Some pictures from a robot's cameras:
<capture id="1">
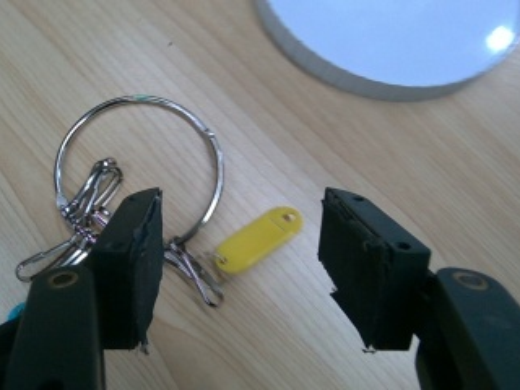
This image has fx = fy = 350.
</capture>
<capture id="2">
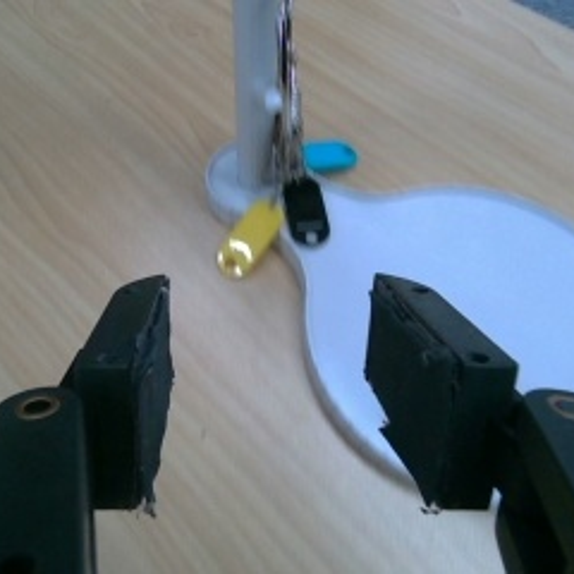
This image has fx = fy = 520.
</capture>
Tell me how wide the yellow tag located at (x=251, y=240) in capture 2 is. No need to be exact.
About 21 mm across.
